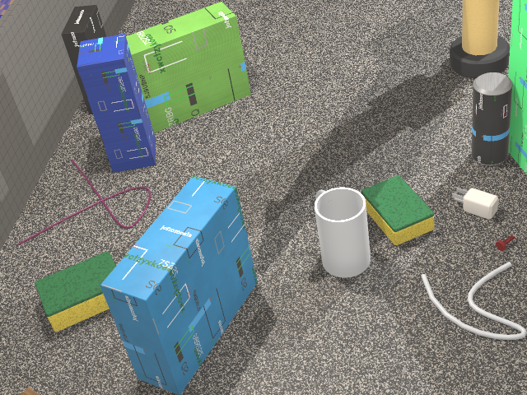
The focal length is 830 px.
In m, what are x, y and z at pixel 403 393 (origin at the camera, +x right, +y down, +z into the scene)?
(0.161, 0.226, 0.962)

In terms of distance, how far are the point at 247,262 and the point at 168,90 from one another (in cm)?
41.9

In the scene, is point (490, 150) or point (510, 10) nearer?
point (490, 150)

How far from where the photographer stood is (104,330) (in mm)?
1101

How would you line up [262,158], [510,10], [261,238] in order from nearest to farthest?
[261,238] < [262,158] < [510,10]

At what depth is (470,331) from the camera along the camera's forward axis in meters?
1.010

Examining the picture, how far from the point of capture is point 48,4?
65.61 inches

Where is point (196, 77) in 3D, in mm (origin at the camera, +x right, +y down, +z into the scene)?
(-112, -200, 1391)

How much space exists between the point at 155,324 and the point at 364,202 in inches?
12.44

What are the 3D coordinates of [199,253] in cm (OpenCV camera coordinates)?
(-7.4, 6.5, 96.9)

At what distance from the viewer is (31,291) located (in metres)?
1.175

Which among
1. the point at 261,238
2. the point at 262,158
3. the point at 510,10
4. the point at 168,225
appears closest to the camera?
the point at 168,225

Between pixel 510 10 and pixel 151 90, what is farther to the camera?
pixel 510 10

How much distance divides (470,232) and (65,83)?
3.167 feet

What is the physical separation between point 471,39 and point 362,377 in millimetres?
651

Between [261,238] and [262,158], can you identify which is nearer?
[261,238]

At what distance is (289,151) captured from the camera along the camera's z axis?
1.326 meters

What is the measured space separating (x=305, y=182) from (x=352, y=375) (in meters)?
0.363

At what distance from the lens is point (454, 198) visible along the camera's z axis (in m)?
1.178

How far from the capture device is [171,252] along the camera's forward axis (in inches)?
37.05

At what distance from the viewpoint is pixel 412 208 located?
114.2 cm

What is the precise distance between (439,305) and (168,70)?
59.8 cm

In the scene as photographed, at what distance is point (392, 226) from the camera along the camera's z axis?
1121mm
